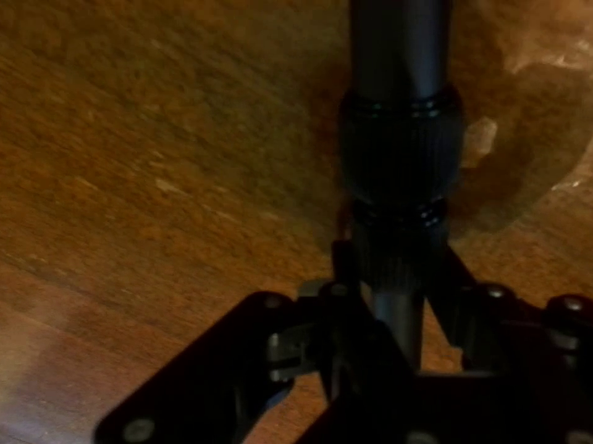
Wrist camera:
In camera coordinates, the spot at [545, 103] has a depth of 13.3 centimetres.
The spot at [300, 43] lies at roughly 13.7 centimetres from the camera.
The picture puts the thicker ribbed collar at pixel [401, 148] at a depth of 12.2 centimetres.
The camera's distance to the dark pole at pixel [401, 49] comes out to 11.0 centimetres.
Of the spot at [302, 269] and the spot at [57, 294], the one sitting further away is the spot at [57, 294].
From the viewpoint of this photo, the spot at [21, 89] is 16.5 centimetres away.
